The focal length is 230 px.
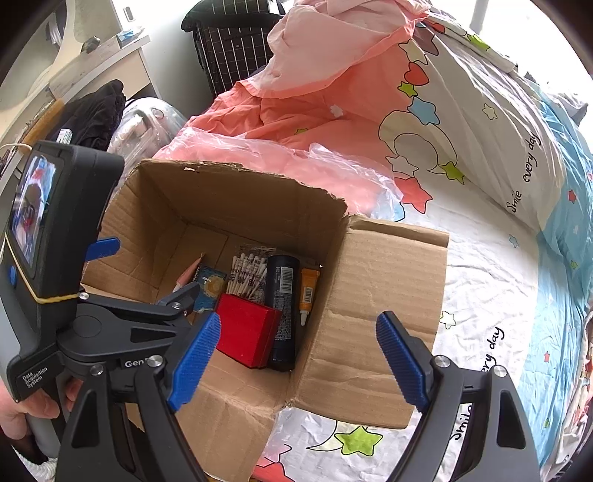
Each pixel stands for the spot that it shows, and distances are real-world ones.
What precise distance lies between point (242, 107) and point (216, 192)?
32.6 centimetres

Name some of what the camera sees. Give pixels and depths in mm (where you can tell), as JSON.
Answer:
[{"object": "cardboard box", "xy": [385, 296], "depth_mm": 140}, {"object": "star-patterned sheet", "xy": [493, 282]}]

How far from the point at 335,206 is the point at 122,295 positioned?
27.8 centimetres

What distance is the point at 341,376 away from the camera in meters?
0.127

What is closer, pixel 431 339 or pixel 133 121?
pixel 431 339

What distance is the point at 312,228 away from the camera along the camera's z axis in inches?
9.25

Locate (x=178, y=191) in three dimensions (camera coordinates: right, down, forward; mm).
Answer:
(-146, -77, 247)

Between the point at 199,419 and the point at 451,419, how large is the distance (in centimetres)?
15.1

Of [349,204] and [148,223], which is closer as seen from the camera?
[148,223]

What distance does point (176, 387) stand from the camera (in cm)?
6.2

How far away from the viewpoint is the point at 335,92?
37.1 centimetres

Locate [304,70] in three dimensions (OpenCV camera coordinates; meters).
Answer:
(0.013, -0.333, 0.314)

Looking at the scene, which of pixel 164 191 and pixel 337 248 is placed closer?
pixel 337 248

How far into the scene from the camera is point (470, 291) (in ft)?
0.975

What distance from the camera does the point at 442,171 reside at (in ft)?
1.286

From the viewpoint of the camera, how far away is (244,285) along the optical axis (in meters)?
0.292

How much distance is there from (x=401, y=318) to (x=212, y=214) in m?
0.255

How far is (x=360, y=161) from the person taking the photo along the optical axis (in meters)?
0.383
